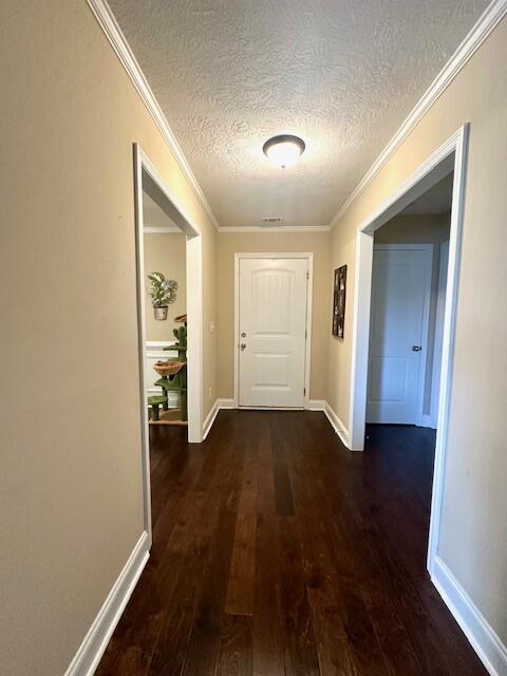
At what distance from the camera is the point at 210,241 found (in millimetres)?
3277

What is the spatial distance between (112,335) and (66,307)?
30cm

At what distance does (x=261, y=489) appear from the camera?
2139 mm

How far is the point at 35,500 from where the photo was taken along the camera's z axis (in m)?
0.81

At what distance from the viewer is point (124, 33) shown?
115 centimetres

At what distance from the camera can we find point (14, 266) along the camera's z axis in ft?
2.39

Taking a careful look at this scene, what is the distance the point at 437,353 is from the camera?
125 inches

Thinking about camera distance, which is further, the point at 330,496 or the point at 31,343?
the point at 330,496

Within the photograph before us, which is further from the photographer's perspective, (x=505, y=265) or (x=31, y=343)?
(x=505, y=265)

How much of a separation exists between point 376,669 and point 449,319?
1.38m

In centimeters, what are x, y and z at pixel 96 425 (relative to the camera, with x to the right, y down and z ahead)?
(-59, 33, 110)

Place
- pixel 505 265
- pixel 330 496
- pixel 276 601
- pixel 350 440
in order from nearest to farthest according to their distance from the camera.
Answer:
pixel 505 265 < pixel 276 601 < pixel 330 496 < pixel 350 440

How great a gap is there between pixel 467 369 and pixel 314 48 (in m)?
1.48

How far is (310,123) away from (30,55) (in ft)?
4.51

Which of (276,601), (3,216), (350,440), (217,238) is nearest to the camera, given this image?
(3,216)

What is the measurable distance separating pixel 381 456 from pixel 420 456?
0.35 m

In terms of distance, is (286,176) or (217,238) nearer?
(286,176)

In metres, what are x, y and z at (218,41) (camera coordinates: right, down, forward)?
(-0.14, -1.20, 1.19)

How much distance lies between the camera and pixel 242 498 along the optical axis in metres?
2.04

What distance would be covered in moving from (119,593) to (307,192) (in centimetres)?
299

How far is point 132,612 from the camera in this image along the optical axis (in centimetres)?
125

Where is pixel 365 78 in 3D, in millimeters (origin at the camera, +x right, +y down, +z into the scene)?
(523, -1205, 1358)

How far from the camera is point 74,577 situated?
98cm
